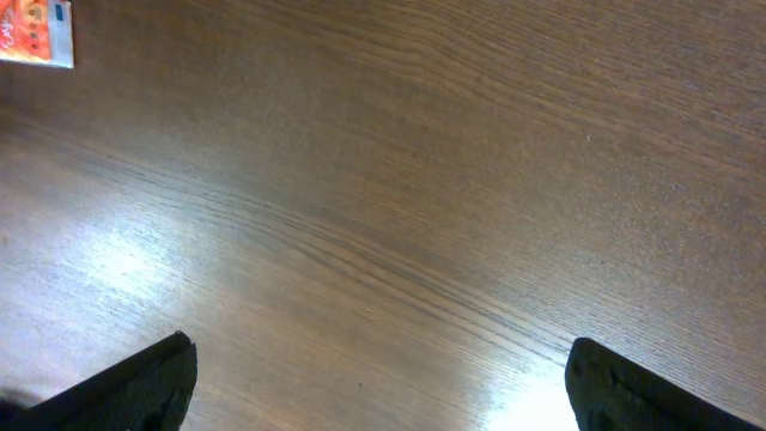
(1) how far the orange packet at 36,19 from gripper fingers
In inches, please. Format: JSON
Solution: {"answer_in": 15.5}
